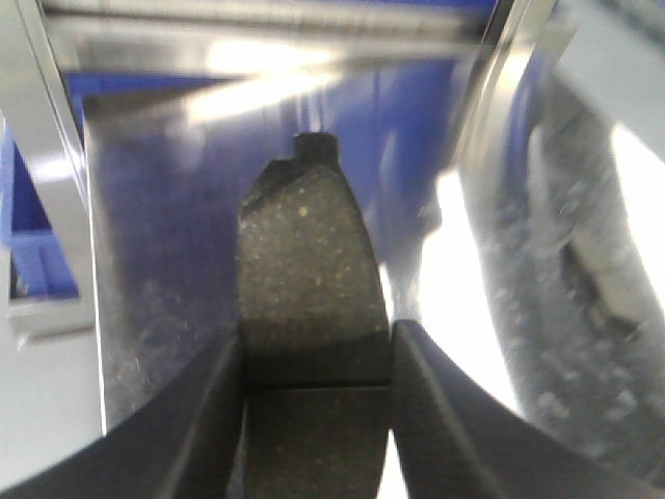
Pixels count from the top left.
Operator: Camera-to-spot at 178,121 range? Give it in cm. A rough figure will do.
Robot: 56
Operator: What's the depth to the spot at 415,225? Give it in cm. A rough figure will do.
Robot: 49
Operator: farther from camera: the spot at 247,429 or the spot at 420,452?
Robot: spot at 247,429
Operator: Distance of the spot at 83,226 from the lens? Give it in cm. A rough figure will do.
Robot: 68
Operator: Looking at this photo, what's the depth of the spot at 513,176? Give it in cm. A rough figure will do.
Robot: 56
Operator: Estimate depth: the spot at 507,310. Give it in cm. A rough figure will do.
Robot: 44
